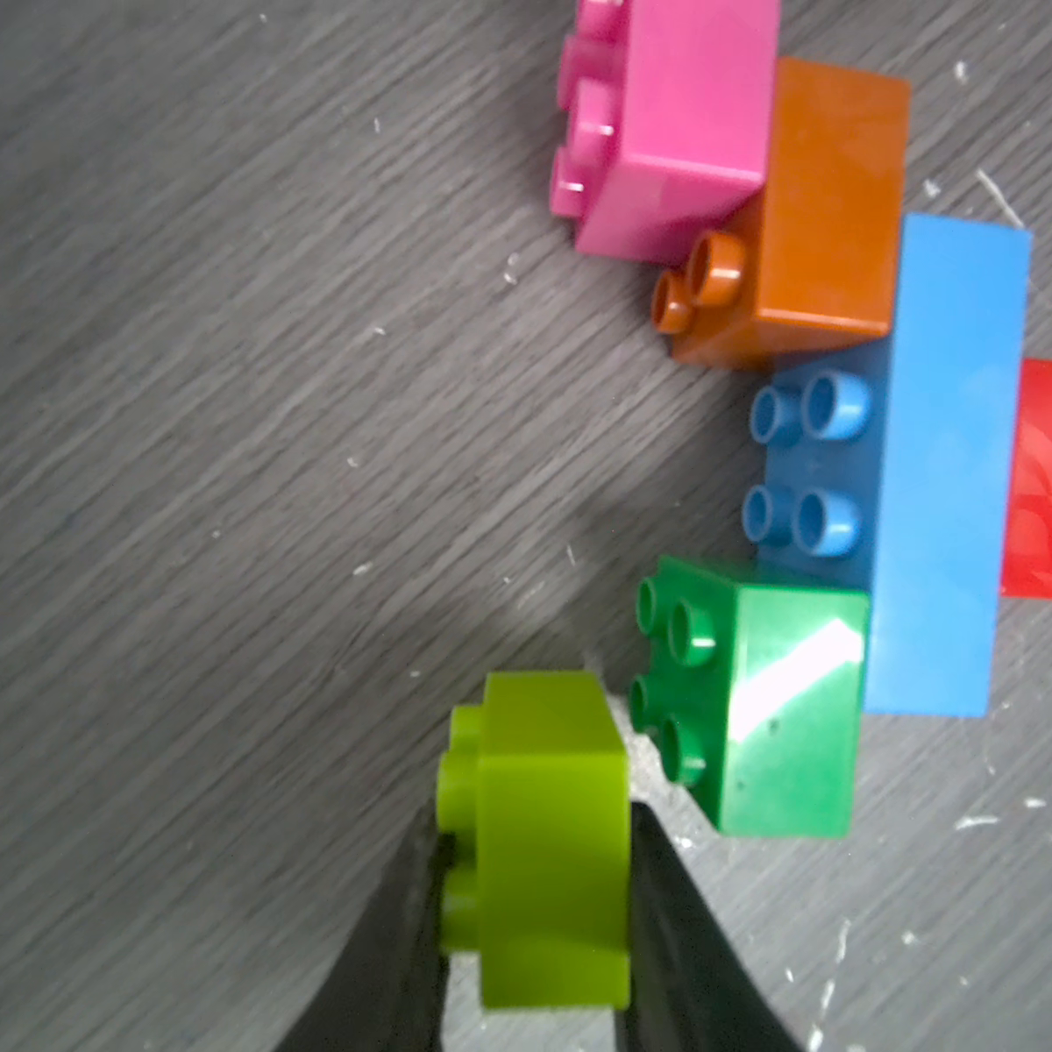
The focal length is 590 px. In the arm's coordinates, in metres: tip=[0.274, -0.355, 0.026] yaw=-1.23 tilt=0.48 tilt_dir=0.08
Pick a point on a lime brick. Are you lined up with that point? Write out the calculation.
Lime brick: pixel (539, 849)
Going straight down, the gripper lands at: (524, 839)
Offset right in the picture ≈ -0.001 m
Offset up in the picture ≈ 0.010 m
Picture right, in the arm's axes = (cos(yaw), sin(yaw)) = (cos(-1.23), sin(-1.23)) = (0.334, -0.942)
Picture up, in the arm's axes = (-sin(yaw), cos(yaw)) = (0.942, 0.334)
Move = offset right × picture right + offset up × picture up = -0.001 × (0.334, -0.942) + 0.010 × (0.942, 0.334) = (0.009, 0.004) m
Goal = tip + move = (0.274, -0.355) + (0.009, 0.004) = (0.283, -0.351) m
Distance to move = √(0.009² + 0.004²) = 0.010 m
Lined up (within 0.02 m)? 0.010 < 0.02, so yes
